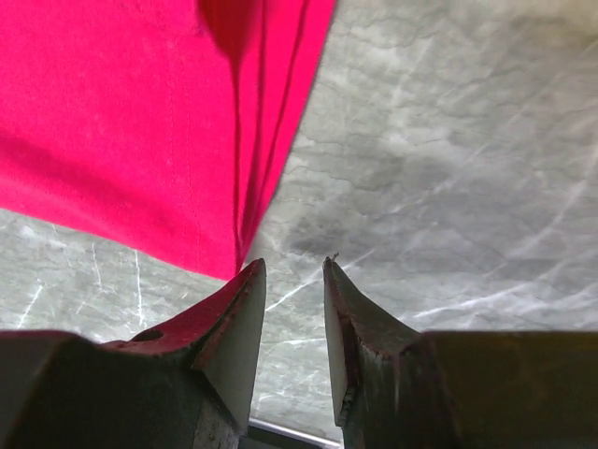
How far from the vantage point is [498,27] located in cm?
10.3

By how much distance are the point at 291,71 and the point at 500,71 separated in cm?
6.4

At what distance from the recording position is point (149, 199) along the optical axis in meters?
0.154

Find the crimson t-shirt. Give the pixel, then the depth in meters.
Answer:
(122,112), 0.130 meters

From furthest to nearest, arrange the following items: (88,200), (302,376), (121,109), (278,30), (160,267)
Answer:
(302,376) → (160,267) → (88,200) → (121,109) → (278,30)

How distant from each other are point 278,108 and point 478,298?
4.90 inches

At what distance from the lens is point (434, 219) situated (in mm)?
146

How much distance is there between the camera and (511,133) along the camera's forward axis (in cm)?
12.0

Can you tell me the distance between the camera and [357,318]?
3.41 inches

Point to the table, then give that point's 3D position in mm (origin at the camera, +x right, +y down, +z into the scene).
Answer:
(448, 159), at (50, -22, 129)

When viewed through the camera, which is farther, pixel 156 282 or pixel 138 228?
pixel 156 282

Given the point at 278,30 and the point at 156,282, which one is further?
the point at 156,282

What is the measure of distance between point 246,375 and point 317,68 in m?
0.095

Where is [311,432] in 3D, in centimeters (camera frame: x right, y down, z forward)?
(0.4, 16.3, 28.4)

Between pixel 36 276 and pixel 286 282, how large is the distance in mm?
146

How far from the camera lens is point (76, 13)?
0.111 metres

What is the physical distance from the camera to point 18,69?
125 mm

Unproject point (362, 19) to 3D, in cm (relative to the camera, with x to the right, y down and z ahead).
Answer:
(1.6, -5.9, 10.6)

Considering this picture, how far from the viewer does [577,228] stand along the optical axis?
139 mm
